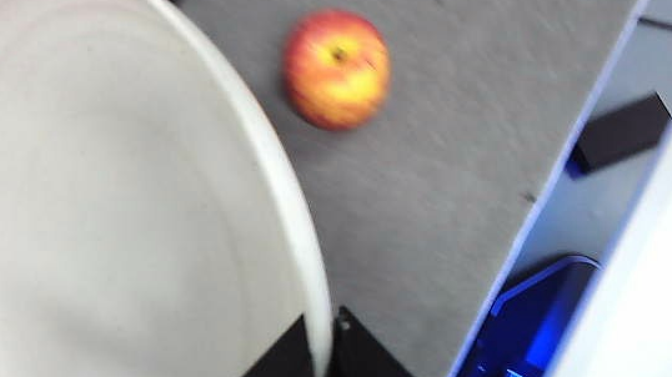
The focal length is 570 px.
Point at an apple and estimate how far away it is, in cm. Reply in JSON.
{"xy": [335, 51], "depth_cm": 34.6}
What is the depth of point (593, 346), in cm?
34.6
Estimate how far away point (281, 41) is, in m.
0.434
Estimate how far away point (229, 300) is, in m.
0.164
